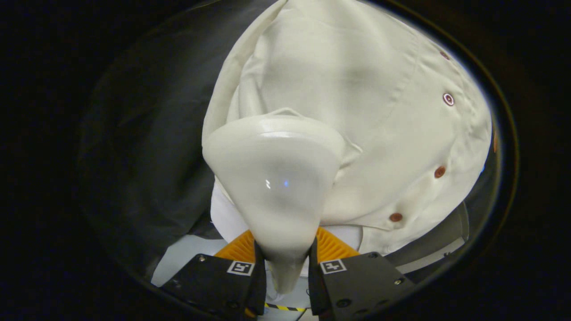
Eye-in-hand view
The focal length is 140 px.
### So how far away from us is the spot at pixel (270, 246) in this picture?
Roughly 9.1 centimeters.

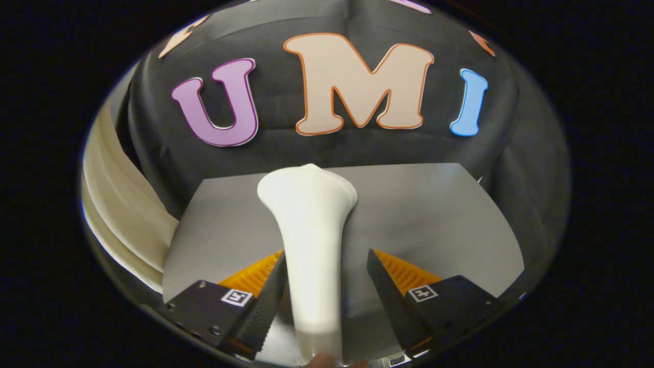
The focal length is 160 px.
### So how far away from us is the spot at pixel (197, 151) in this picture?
Roughly 34.9 centimeters.

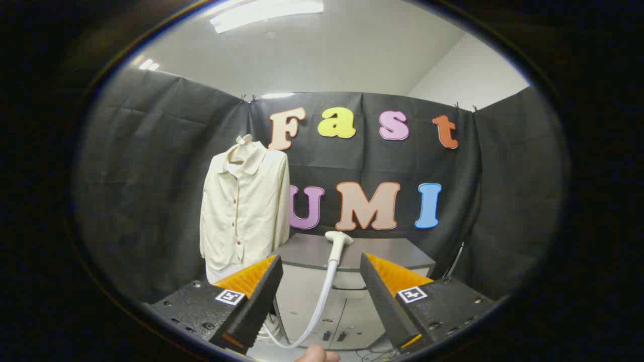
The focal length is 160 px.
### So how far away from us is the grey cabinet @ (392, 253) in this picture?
Roughly 48.3 centimeters.

